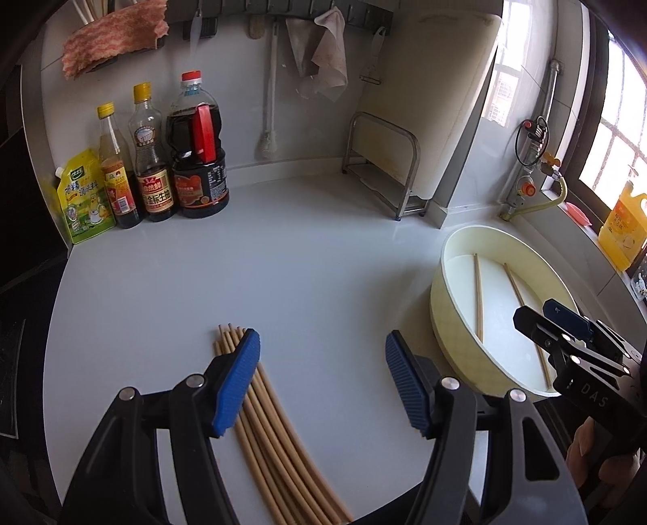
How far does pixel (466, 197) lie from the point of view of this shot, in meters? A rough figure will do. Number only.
0.44

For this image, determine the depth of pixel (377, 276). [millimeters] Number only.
349

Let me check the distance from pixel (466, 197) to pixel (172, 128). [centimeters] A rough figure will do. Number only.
56

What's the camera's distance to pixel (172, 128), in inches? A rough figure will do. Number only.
11

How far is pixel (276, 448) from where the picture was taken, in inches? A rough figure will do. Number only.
7

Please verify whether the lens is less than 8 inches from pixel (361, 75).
no

